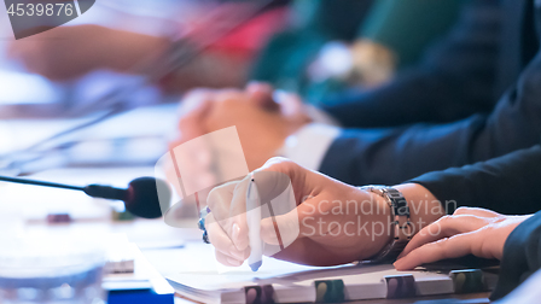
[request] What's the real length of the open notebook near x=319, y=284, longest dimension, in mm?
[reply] 256 millimeters
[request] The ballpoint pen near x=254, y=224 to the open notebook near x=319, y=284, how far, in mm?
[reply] 70 millimeters
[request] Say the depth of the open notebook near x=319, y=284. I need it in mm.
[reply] 602 millimeters
